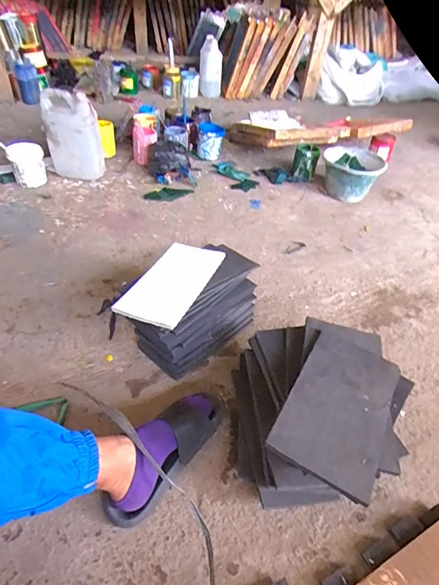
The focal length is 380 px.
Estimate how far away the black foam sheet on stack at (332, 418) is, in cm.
64.4
